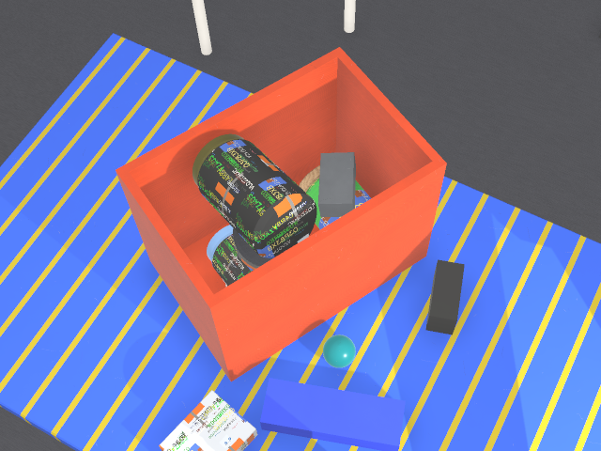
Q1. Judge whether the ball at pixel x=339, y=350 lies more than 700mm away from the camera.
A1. Yes.

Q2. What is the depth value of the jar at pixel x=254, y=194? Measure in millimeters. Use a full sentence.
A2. Looking through the camera, the jar at pixel x=254, y=194 is about 919mm away.

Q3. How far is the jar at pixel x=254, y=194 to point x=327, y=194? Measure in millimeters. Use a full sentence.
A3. As the crow flies, the jar at pixel x=254, y=194 to point x=327, y=194 is 160mm.

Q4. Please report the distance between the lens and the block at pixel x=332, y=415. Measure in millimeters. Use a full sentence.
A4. From the viewpoint of this photo, the block at pixel x=332, y=415 is 1006mm away.

